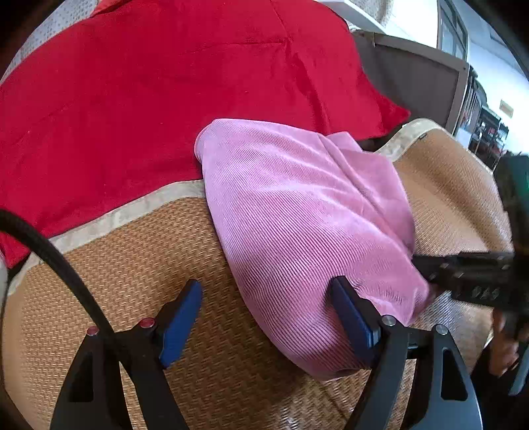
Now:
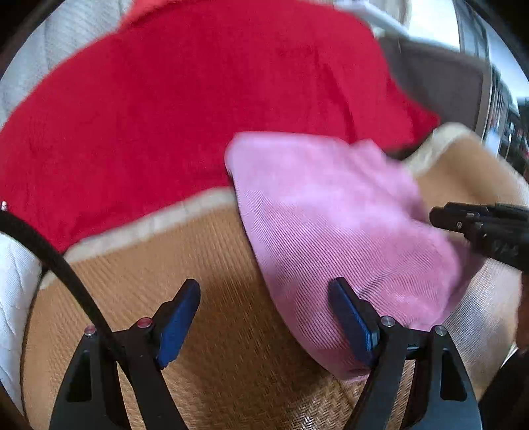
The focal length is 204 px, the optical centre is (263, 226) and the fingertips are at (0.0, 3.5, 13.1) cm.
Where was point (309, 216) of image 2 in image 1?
[290, 210]
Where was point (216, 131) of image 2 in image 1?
[181, 121]
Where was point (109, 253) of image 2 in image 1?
[69, 252]
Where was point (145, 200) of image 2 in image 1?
[106, 195]
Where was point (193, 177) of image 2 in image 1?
[156, 170]
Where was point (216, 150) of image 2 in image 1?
[179, 141]
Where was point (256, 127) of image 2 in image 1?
[224, 115]
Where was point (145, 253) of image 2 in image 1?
[105, 251]
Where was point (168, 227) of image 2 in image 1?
[128, 222]
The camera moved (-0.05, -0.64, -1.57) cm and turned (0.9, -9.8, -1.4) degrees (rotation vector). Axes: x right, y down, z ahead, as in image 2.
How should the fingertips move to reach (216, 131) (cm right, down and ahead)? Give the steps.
In image 1: (181, 121)
Lens distortion: too large to triangulate
Depth ≈ 30.1 cm
Right of the camera ≈ -7.6 cm
Down from the camera ≈ -15.5 cm
From the fingertips = (right, down, depth) - fingertips = (-7.6, -15.5, 30.1) - (0.0, 3.5, 13.1) = (-7.6, -19.0, 17.0) cm
Between the fingers? no
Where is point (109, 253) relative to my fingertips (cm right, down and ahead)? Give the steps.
In image 1: (69, 252)
Lens distortion: too large to triangulate
Depth ≈ 24.5 cm
Right of the camera ≈ -23.7 cm
Down from the camera ≈ 4.1 cm
From the fingertips = (right, down, depth) - fingertips = (-23.7, 4.1, 24.5) - (0.0, 3.5, 13.1) = (-23.7, 0.6, 11.4) cm
Between the fingers? no
